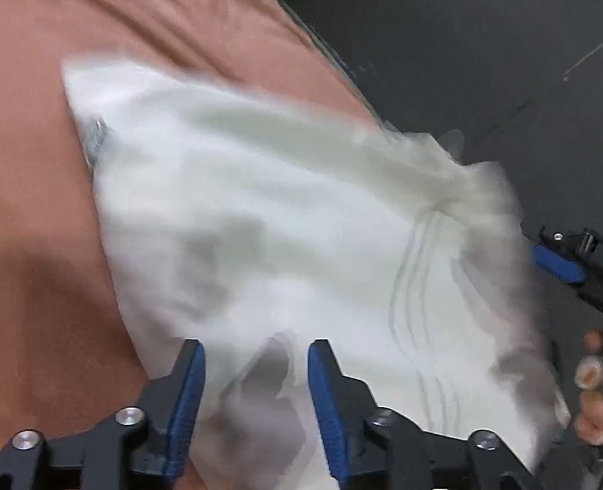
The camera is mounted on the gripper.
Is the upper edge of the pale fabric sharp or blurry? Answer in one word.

Blurry

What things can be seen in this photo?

A piece of white fabric, an orange-brown cloth surface, a dark floor, robot grippers and part of a hand.

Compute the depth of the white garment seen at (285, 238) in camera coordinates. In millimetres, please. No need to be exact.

173 millimetres

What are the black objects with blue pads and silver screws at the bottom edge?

Gripper fingers

